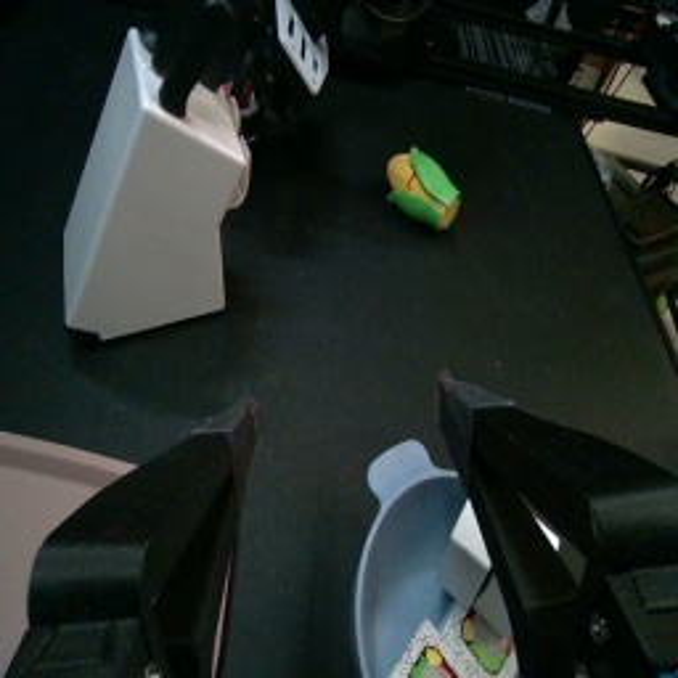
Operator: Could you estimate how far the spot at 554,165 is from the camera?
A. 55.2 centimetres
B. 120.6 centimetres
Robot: A
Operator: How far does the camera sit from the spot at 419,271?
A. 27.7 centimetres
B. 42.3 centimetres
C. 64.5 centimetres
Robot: B
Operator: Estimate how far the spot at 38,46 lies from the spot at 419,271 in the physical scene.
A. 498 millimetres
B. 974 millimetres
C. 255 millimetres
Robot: A
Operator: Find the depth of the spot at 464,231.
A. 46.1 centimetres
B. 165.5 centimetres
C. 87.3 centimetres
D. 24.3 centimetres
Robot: A
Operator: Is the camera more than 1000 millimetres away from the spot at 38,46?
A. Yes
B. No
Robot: B
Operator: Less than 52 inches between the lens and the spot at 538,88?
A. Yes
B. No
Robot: A
